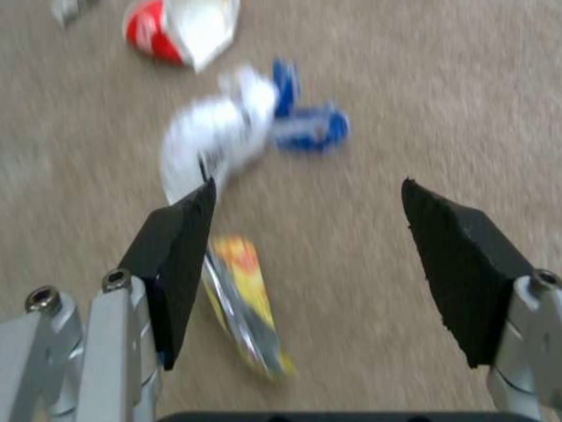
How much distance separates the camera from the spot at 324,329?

Approximately 25.8 cm.

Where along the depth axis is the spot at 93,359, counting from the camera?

6.4 cm, roughly.

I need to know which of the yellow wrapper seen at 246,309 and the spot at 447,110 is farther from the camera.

The spot at 447,110 lies farther out.

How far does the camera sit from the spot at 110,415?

That's 5.6 cm.

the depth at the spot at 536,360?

Somewhere near 7.3 cm.

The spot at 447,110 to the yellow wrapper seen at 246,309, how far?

approx 28.0 cm

